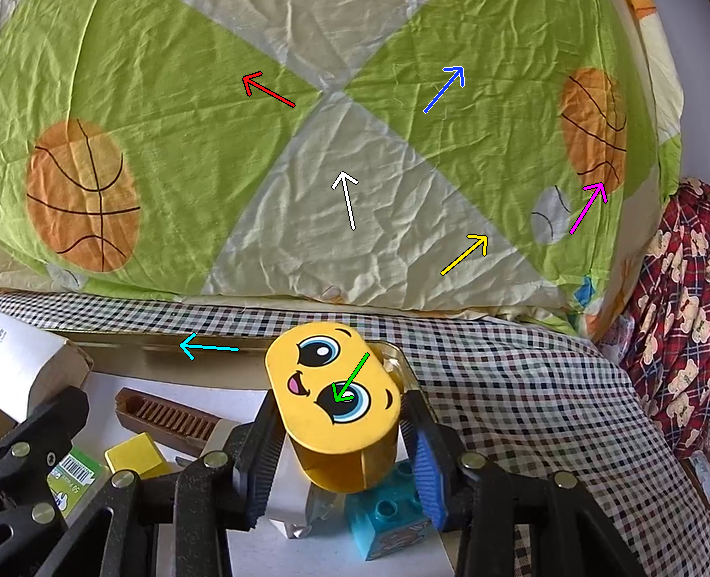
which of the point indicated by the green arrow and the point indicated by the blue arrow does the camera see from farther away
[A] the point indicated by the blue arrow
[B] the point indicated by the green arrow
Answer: A
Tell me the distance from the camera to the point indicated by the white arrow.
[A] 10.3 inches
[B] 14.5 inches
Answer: A
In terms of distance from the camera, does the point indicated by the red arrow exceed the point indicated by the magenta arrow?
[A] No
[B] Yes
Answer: A
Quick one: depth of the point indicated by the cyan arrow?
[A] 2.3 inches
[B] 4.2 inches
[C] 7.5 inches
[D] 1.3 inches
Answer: C
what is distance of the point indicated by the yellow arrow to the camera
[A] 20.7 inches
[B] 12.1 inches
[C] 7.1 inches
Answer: B
